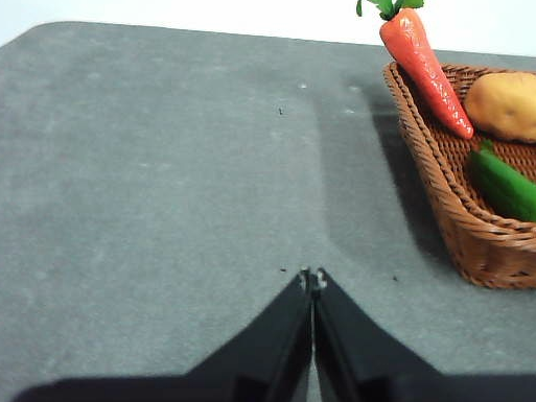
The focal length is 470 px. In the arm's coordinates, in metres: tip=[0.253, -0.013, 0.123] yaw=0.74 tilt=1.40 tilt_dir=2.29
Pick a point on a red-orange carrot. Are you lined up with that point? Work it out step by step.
Red-orange carrot: pixel (425, 68)
Spot straight below the gripper: below the image
Gap right in the image ≈ 0.114 m
Gap up in the image ≈ 0.352 m
Image right, in the arm's axes = (cos(yaw), sin(yaw)) = (cos(0.74), sin(0.74)) = (0.738, 0.674)
Image up, in the arm's axes = (-sin(yaw), cos(yaw)) = (-0.674, 0.738)
Move = gap right * image right + gap up * image up = 0.114 * (0.738, 0.674) + 0.352 * (-0.674, 0.738) = (-0.153, 0.337) m
Goal = tip + move = (0.253, -0.013) + (-0.153, 0.337) = (0.100, 0.324) m
Distance to move = sqrt((-0.153)^2 + 0.337^2) = 0.370 m
Lined up (within 0.02 m)? 0.370 >= 0.02, so no
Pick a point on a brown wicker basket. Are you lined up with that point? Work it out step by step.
Brown wicker basket: pixel (513, 244)
Spot straight below the gripper: below the image
Gap right in the image ≈ 0.113 m
Gap up in the image ≈ 0.101 m
Image right, in the arm's axes = (cos(yaw), sin(yaw)) = (cos(0.74), sin(0.74)) = (0.738, 0.674)
Image up, in the arm's axes = (-sin(yaw), cos(yaw)) = (-0.674, 0.738)
Move = gap right * image right + gap up * image up = 0.113 * (0.738, 0.674) + 0.101 * (-0.674, 0.738) = (0.015, 0.151) m
Goal = tip + move = (0.253, -0.013) + (0.015, 0.151) = (0.268, 0.138) m
Distance to move = sqrt(0.015^2 + 0.151^2) = 0.152 m
Lined up (within 0.02 m)? 0.152 >= 0.02, so no
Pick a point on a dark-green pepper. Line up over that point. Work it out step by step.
Dark-green pepper: pixel (519, 192)
Spot straight below the gripper: below the image
Gap right in the image ≈ 0.155 m
Gap up in the image ≈ 0.186 m
Image right, in the arm's axes = (cos(yaw), sin(yaw)) = (cos(0.74), sin(0.74)) = (0.738, 0.674)
Image up, in the arm's axes = (-sin(yaw), cos(yaw)) = (-0.674, 0.738)
Move = gap right * image right + gap up * image up = 0.155 * (0.738, 0.674) + 0.186 * (-0.674, 0.738) = (-0.011, 0.242) m
Goal = tip + move = (0.253, -0.013) + (-0.011, 0.242) = (0.242, 0.229) m
Distance to move = sqrt((-0.011)^2 + 0.242^2) = 0.242 m
Lined up before moving (within 0.02 m)? 0.242 >= 0.02, so no
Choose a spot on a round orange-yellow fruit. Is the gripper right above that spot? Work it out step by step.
Round orange-yellow fruit: pixel (513, 105)
Spot straight below the gripper: below the image
Gap right in the image ≈ 0.193 m
Gap up in the image ≈ 0.318 m
Image right, in the arm's axes = (cos(yaw), sin(yaw)) = (cos(0.74), sin(0.74)) = (0.738, 0.674)
Image up, in the arm's axes = (-sin(yaw), cos(yaw)) = (-0.674, 0.738)
Move = gap right * image right + gap up * image up = 0.193 * (0.738, 0.674) + 0.318 * (-0.674, 0.738) = (-0.072, 0.365) m
Goal = tip + move = (0.253, -0.013) + (-0.072, 0.365) = (0.181, 0.352) m
Distance to move = sqrt((-0.072)^2 + 0.365^2) = 0.372 m
Lined up (within 0.02 m)? 0.372 >= 0.02, so no
